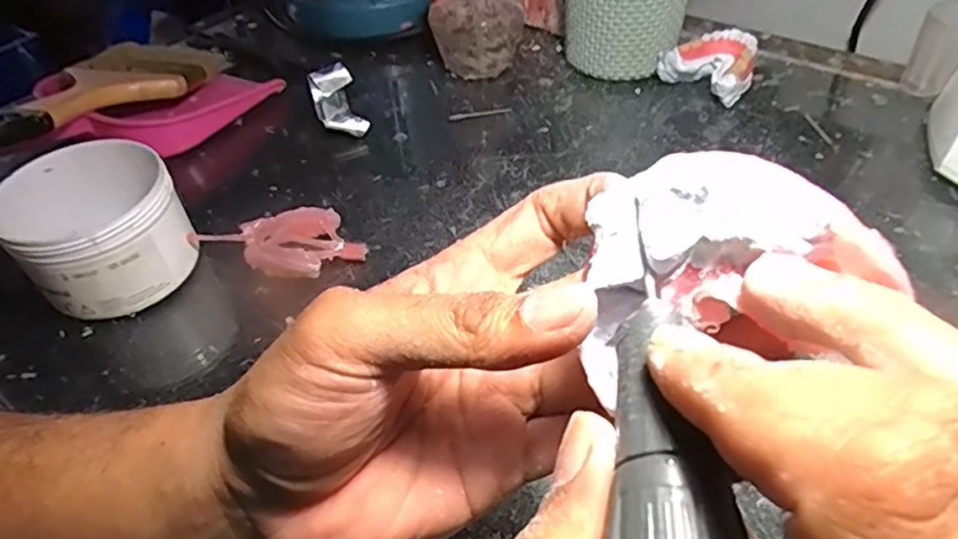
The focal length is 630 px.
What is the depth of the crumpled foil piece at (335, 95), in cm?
48.2
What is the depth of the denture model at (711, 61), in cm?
47.6
